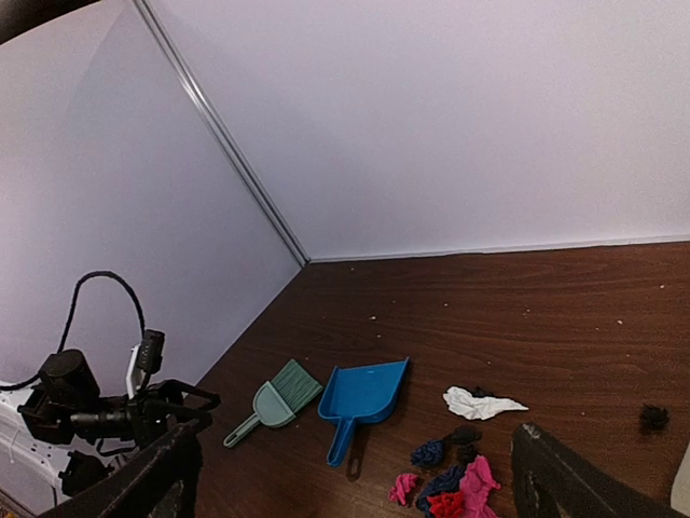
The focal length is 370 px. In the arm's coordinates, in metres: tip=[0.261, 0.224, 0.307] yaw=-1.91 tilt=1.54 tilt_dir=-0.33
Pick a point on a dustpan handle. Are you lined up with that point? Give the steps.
Dustpan handle: pixel (346, 426)
Spot straight below the gripper: below the image
Offset right in the image ≈ -0.152 m
Offset up in the image ≈ 0.252 m
Image right, in the arm's axes = (cos(yaw), sin(yaw)) = (cos(-1.91), sin(-1.91)) = (-0.333, -0.943)
Image up, in the arm's axes = (-sin(yaw), cos(yaw)) = (0.943, -0.333)
Move = offset right * image right + offset up * image up = -0.152 * (-0.333, -0.943) + 0.252 * (0.943, -0.333) = (0.288, 0.059) m
New position = tip + move = (0.261, 0.224) + (0.288, 0.059) = (0.549, 0.283) m
Length of the move = sqrt(0.288^2 + 0.059^2) = 0.294 m
Lined up (within 0.02 m)? 0.294 >= 0.02, so no
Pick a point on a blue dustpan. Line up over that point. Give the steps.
Blue dustpan: pixel (360, 394)
Spot straight below the gripper: below the image
Offset right in the image ≈ -0.136 m
Offset up in the image ≈ 0.314 m
Image right, in the arm's axes = (cos(yaw), sin(yaw)) = (cos(-1.91), sin(-1.91)) = (-0.333, -0.943)
Image up, in the arm's axes = (-sin(yaw), cos(yaw)) = (0.943, -0.333)
Move = offset right * image right + offset up * image up = -0.136 * (-0.333, -0.943) + 0.314 * (0.943, -0.333) = (0.341, 0.024) m
New position = tip + move = (0.261, 0.224) + (0.341, 0.024) = (0.602, 0.248) m
Length of the move = sqrt(0.341^2 + 0.024^2) = 0.342 m
Lined up before moving (within 0.02 m)? 0.342 >= 0.02, so no
